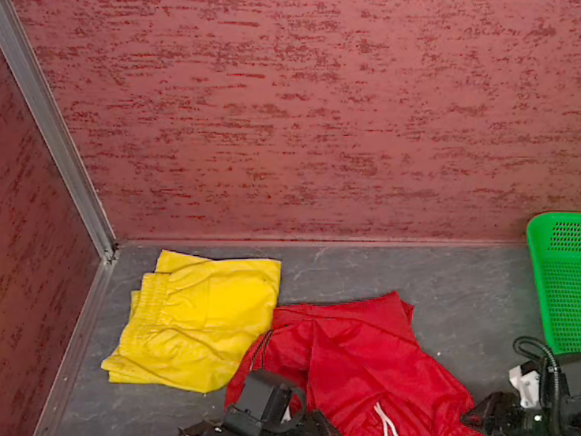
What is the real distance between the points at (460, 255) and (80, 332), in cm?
79.8
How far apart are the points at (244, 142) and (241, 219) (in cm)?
20.2
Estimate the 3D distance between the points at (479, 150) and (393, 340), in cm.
40.1
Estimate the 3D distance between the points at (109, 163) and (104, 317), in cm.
30.6
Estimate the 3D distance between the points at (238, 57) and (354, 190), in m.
0.34
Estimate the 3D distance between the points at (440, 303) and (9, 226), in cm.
77.8
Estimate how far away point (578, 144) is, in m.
1.08
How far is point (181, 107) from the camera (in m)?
1.02
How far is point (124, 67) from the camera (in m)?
0.96
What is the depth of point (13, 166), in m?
0.95
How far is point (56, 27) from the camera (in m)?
0.91
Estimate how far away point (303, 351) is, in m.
0.97
